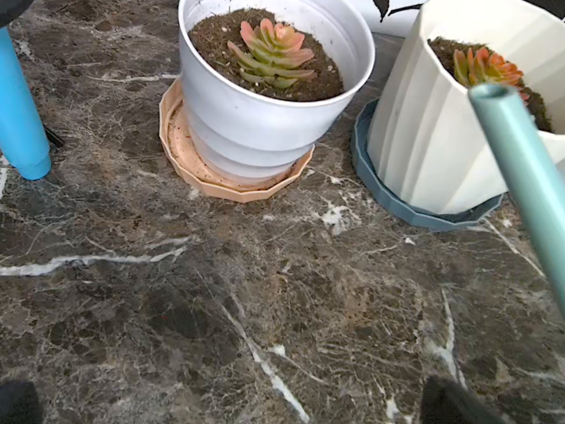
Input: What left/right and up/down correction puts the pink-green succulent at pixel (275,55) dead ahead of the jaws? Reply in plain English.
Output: Needs 3.3 cm to the right and 3.3 cm up to point at the pink-green succulent at pixel (275,55).
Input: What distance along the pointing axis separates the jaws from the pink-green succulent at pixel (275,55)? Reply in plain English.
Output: That'd be 21.4 cm.
